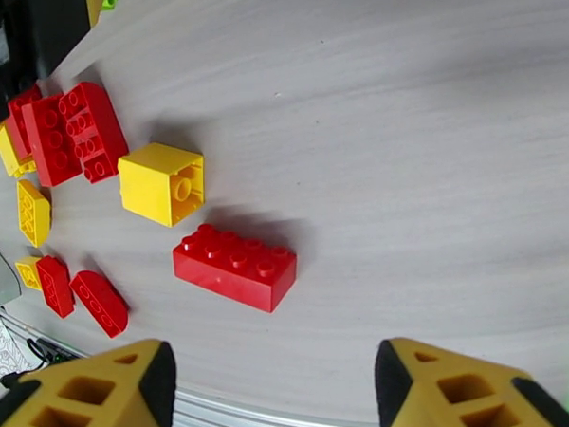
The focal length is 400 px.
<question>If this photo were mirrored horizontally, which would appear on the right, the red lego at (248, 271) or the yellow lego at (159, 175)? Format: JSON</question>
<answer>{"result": "the yellow lego"}</answer>
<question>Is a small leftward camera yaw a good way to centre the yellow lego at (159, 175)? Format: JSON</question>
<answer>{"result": "yes"}</answer>
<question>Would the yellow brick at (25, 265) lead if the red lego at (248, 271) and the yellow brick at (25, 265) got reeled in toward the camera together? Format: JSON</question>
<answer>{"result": "no"}</answer>
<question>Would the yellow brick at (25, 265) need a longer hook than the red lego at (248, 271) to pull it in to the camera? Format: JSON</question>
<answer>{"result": "yes"}</answer>
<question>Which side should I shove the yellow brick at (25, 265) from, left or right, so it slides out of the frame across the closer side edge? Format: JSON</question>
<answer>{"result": "right"}</answer>
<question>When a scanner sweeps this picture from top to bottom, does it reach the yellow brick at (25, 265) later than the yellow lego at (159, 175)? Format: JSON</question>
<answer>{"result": "yes"}</answer>
